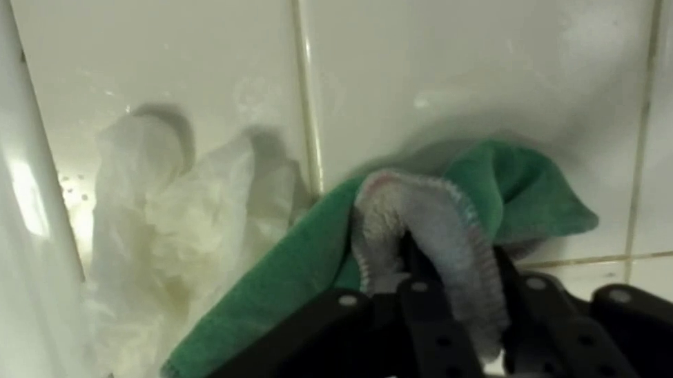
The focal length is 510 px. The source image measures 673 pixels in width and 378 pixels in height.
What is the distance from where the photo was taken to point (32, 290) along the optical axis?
181 millimetres

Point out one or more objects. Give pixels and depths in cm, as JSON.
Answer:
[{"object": "green towel", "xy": [288, 274], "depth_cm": 15.0}]

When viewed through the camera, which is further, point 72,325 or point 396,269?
point 72,325

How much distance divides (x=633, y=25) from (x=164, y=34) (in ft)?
0.466

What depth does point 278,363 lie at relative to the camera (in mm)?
98

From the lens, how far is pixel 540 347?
0.101 m

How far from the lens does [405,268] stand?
0.157 m

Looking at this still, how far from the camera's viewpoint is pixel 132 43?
15.5 centimetres

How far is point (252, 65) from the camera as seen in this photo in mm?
156

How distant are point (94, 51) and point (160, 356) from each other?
3.74 inches

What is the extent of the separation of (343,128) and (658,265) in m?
0.124

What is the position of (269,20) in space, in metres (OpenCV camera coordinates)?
(-0.020, -0.050, 0.153)

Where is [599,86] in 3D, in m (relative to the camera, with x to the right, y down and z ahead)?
(0.084, -0.033, 0.158)

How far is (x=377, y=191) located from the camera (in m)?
0.154

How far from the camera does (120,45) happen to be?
0.509ft

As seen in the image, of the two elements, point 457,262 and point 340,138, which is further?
point 340,138

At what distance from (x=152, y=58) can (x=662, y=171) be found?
169 millimetres

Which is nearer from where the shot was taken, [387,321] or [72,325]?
[387,321]
